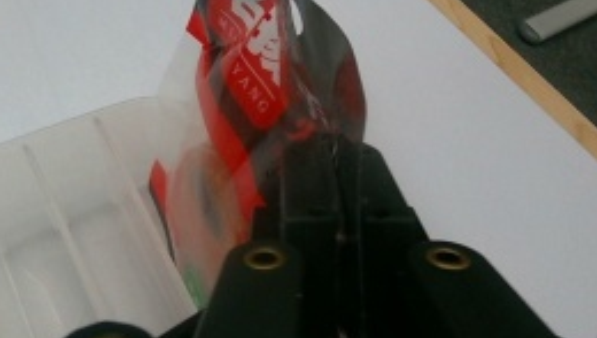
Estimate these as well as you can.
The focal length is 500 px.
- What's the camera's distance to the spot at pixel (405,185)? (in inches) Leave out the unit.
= 9.8
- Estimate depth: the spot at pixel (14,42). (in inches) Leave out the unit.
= 9.9
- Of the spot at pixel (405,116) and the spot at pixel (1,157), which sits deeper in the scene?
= spot at pixel (405,116)
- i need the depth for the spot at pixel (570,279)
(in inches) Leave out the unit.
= 9.5
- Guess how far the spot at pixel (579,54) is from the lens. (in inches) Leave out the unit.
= 52.8
